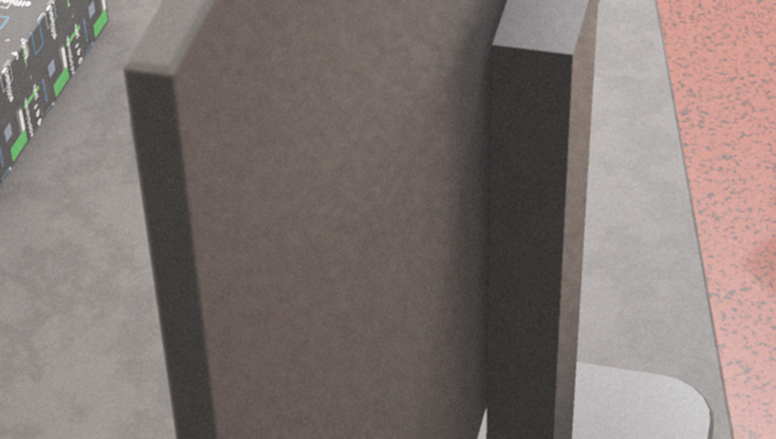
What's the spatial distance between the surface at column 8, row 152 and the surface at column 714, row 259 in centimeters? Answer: 119.9 cm
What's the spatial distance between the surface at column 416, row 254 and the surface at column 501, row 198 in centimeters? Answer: 11.3 cm
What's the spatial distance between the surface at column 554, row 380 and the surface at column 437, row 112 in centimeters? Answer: 18.4 cm
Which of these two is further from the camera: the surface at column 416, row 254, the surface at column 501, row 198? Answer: the surface at column 501, row 198
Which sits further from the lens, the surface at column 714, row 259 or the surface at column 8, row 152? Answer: the surface at column 714, row 259
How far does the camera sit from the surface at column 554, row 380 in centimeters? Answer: 67.1 cm
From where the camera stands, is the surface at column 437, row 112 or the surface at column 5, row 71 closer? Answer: the surface at column 437, row 112
